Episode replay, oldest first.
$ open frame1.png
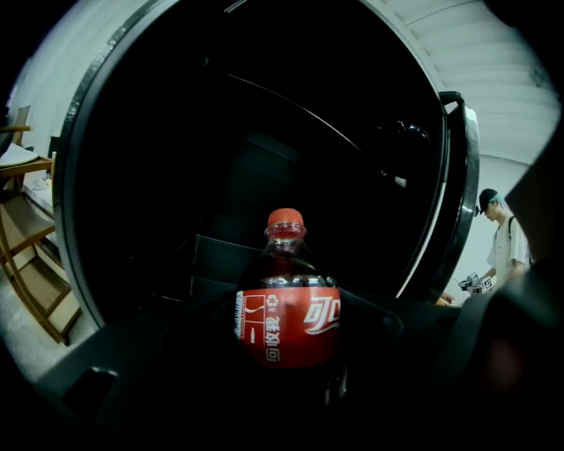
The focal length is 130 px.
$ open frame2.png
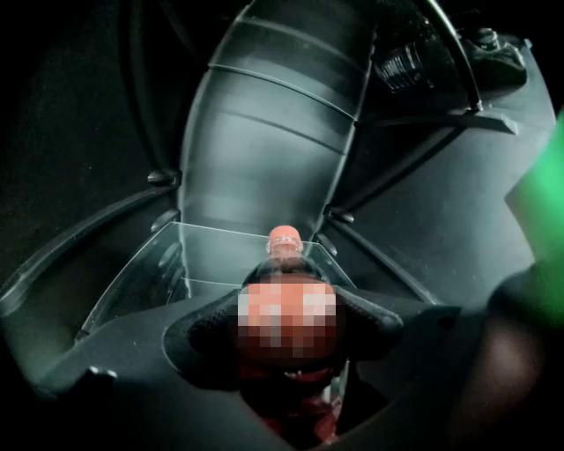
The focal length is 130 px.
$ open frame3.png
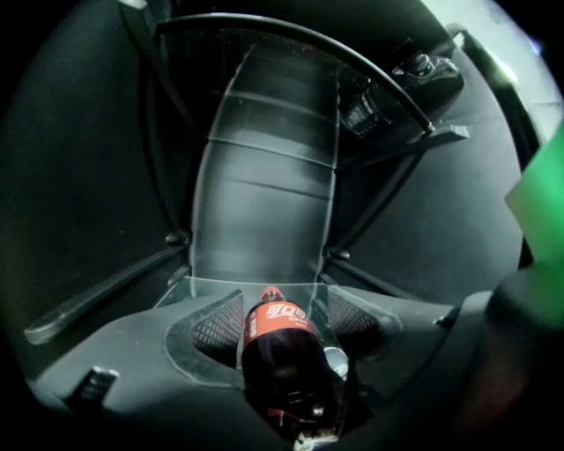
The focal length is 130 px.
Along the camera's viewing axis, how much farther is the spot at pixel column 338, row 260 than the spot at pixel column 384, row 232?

about 90 millimeters

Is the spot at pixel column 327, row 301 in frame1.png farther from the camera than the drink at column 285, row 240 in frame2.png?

no

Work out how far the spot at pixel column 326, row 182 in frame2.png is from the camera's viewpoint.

about 251 millimeters

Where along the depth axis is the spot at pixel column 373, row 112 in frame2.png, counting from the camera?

about 167 millimeters

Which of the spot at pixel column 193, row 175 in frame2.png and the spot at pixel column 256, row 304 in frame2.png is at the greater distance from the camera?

the spot at pixel column 193, row 175 in frame2.png

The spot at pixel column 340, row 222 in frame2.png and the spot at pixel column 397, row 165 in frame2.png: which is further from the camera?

the spot at pixel column 340, row 222 in frame2.png

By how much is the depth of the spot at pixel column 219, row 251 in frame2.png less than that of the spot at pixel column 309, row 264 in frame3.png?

40 millimeters

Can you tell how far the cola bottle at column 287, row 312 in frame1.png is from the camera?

about 64 millimeters

